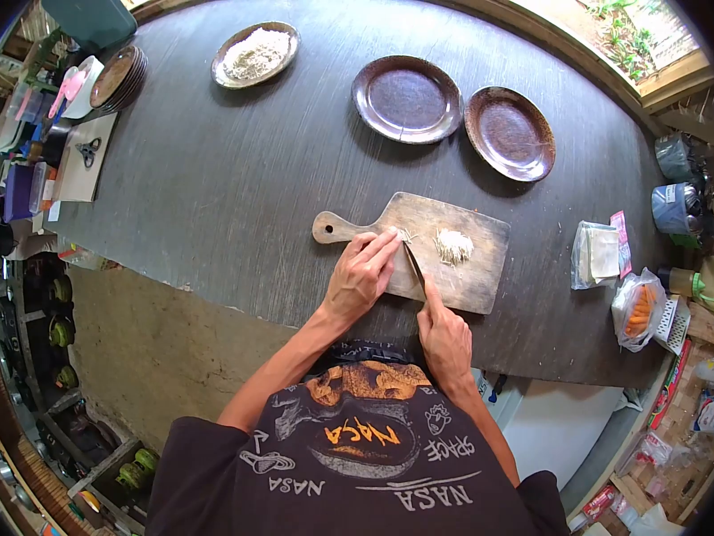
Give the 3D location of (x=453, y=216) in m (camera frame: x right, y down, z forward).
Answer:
(0.154, -0.083, 0.414)

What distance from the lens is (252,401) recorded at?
1.113 ft

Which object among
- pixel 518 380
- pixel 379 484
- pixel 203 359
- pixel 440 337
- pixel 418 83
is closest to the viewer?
pixel 379 484

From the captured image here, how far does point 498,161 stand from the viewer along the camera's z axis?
0.40 meters

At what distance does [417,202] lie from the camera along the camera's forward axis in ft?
1.36

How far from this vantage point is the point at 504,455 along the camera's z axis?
0.31 metres

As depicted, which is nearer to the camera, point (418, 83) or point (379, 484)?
point (379, 484)

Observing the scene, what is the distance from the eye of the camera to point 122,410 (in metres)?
1.55

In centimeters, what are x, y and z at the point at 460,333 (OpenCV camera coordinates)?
(14.8, 9.2, 36.3)

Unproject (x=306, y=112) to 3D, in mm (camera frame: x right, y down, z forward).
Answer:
(-86, -273, 420)

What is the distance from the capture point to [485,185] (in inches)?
16.61

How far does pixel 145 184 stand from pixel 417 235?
561 mm

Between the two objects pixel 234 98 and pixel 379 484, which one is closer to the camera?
pixel 379 484

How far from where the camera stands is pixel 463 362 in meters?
0.35

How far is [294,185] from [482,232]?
319 millimetres

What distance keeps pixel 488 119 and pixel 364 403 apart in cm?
49.4

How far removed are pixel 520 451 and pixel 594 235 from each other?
0.61 m

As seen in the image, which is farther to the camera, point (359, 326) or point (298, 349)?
point (359, 326)

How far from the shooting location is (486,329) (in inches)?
17.46

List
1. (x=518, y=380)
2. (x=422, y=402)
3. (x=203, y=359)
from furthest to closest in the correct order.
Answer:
(x=203, y=359) > (x=518, y=380) > (x=422, y=402)

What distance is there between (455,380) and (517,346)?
19.5 centimetres

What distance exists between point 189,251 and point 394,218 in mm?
375

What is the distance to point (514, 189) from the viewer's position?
0.42 m
